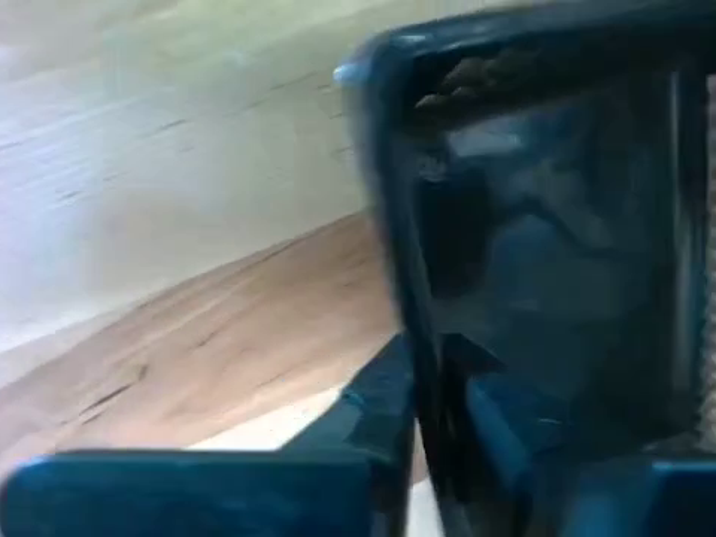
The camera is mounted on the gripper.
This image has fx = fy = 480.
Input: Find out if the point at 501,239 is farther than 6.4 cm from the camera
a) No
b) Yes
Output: b) Yes
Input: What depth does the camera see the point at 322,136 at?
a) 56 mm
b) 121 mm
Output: b) 121 mm
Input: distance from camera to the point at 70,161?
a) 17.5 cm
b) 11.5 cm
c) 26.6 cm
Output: b) 11.5 cm
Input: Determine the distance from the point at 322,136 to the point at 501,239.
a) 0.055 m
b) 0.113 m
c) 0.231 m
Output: a) 0.055 m
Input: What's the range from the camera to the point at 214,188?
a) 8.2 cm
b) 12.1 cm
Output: b) 12.1 cm
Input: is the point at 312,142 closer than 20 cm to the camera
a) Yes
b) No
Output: a) Yes
